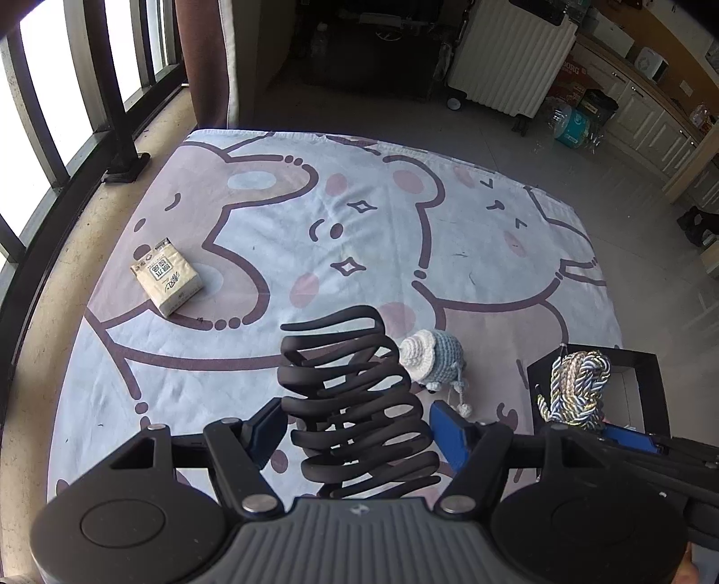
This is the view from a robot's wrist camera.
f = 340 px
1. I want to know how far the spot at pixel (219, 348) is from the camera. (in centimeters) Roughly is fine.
30 cm, roughly.
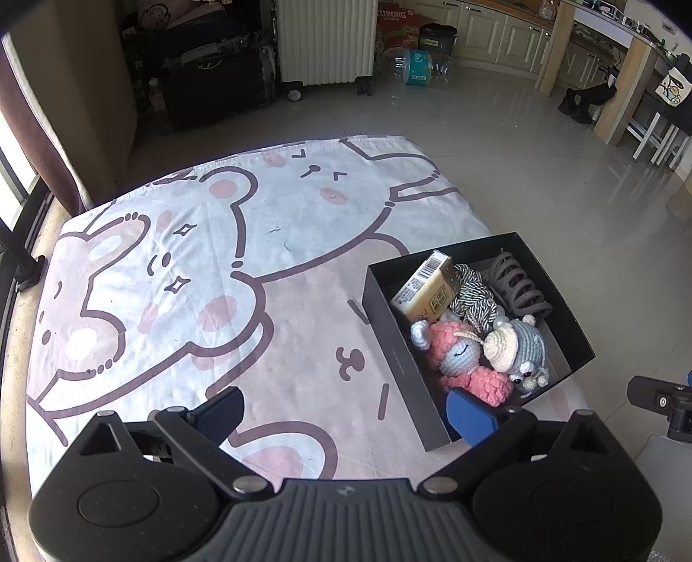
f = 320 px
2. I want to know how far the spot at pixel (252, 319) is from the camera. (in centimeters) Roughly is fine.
35 cm, roughly.
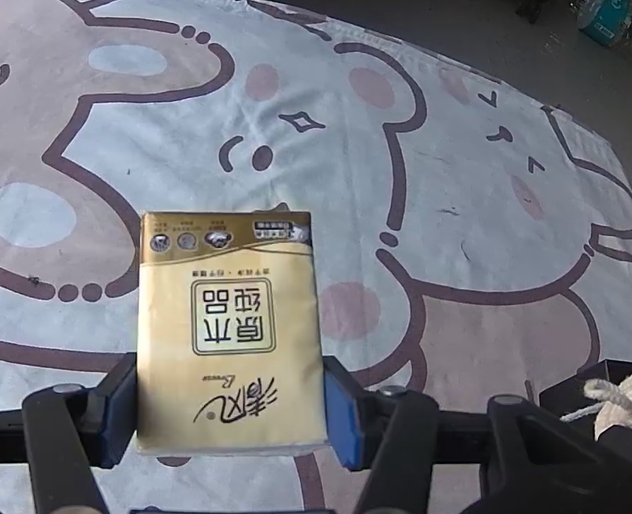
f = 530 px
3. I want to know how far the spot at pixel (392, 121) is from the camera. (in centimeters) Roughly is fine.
45 cm, roughly.
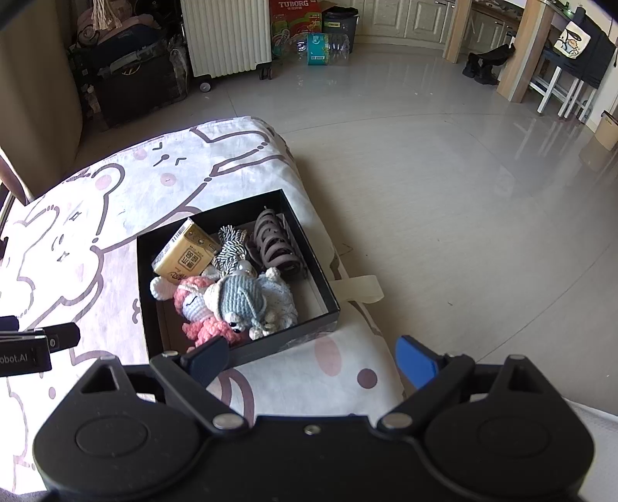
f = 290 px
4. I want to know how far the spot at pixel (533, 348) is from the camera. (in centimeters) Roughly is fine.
48 cm, roughly.
